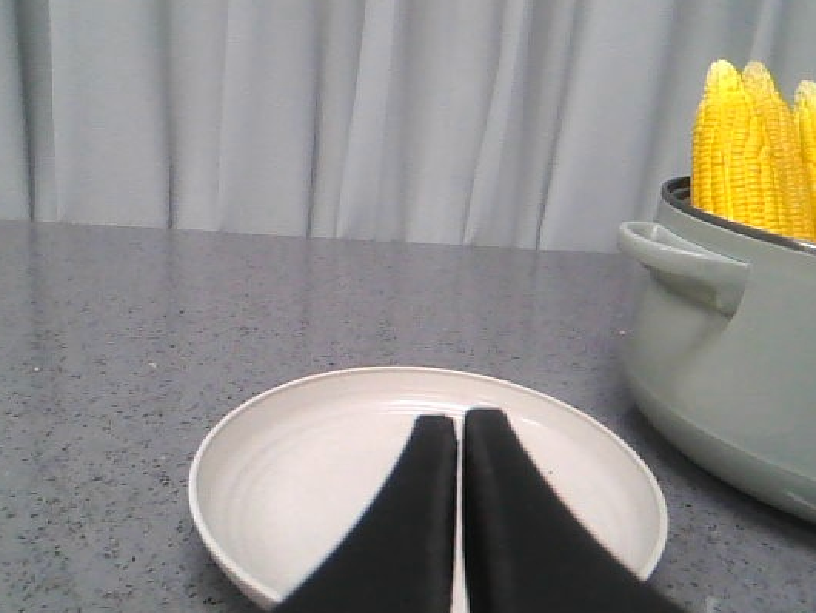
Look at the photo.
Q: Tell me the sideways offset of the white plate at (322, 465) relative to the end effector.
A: left 0.059 meters
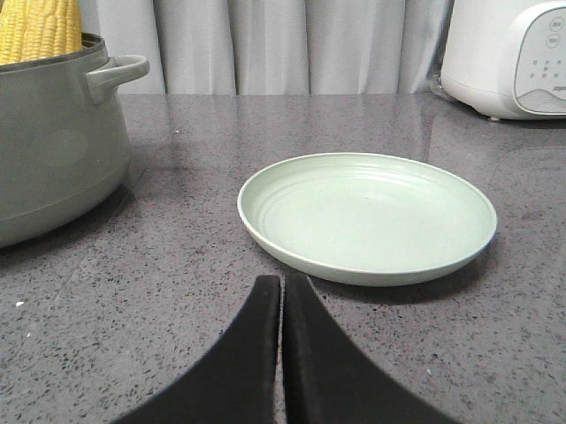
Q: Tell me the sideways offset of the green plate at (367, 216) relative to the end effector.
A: right 0.073 meters
